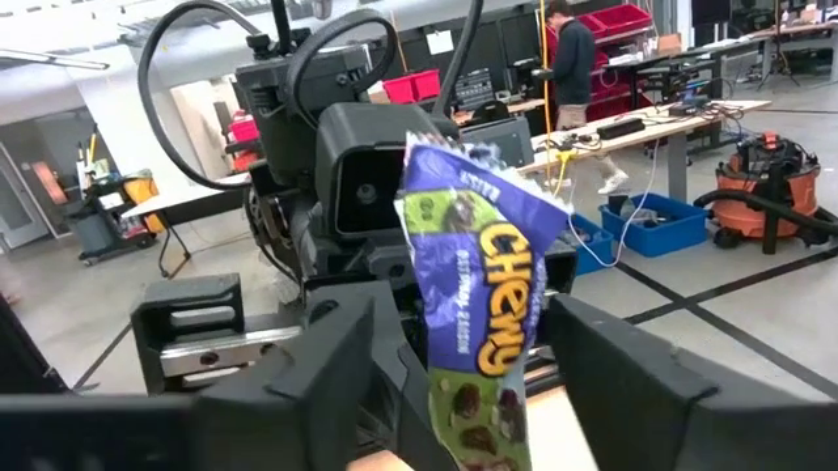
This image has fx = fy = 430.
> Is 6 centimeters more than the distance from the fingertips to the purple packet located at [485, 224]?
yep
